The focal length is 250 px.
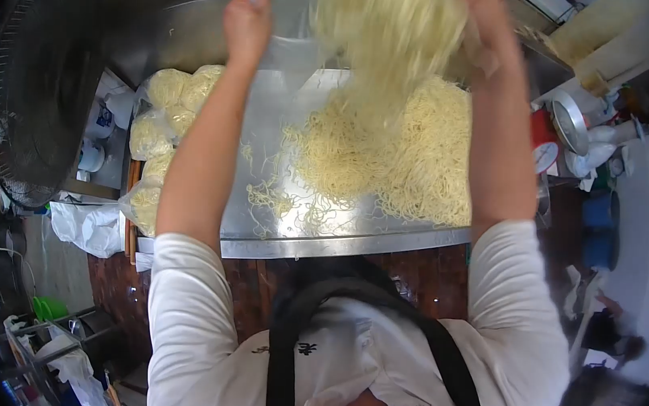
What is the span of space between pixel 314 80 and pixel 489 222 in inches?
27.54

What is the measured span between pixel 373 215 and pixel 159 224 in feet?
1.92

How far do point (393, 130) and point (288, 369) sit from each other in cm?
58.7

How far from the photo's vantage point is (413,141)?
658mm

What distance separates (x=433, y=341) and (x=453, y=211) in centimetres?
58.7

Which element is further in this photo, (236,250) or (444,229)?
(444,229)

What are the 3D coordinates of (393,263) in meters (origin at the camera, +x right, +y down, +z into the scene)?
(0.448, 0.395, 1.552)

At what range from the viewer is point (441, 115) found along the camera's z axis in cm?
65.3

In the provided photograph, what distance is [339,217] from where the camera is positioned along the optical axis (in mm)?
722

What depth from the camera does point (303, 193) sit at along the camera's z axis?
0.72 m

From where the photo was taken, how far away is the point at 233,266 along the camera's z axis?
144.2 cm

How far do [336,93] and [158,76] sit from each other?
57.9 centimetres

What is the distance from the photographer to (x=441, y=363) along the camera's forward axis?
0.600 ft

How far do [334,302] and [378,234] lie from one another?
1.325 ft

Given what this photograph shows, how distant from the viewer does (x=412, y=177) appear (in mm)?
672

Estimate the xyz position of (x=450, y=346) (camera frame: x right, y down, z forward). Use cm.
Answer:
(12.8, 15.0, 20.1)

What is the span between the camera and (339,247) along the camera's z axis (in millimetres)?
689

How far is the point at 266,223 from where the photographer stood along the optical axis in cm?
70.3

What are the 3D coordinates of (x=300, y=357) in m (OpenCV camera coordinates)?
(-0.027, 0.167, 0.230)
